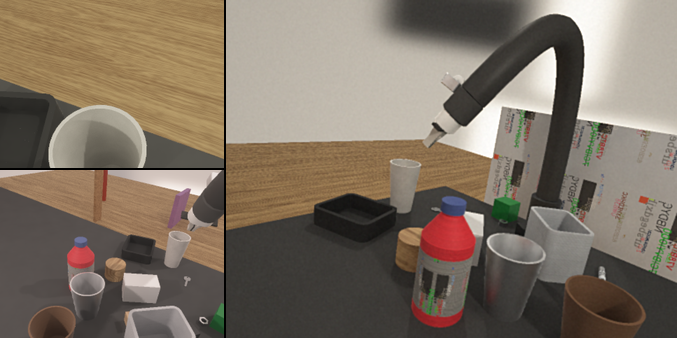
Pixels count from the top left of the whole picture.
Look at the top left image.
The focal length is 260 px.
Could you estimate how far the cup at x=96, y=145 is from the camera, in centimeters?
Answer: 23.8 centimeters.
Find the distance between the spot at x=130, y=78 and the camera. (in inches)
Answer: 53.1 inches.
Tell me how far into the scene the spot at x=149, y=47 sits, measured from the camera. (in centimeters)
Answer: 145.5 centimeters.
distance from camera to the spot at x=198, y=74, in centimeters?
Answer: 132.6 centimeters.
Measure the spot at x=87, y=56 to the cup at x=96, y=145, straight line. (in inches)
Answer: 48.9 inches.
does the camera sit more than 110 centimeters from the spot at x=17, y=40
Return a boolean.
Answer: True
